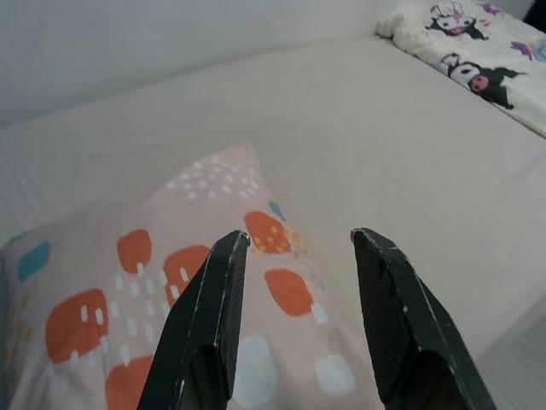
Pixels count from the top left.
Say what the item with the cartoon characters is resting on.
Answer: It is resting on the plain cream surface.
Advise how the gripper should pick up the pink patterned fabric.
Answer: Pinch a fold or corner gently.
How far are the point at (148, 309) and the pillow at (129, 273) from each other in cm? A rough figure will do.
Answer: 5 cm
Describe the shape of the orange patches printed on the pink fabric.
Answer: They are rounded, irregular blobs.
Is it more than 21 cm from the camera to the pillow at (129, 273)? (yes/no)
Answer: yes
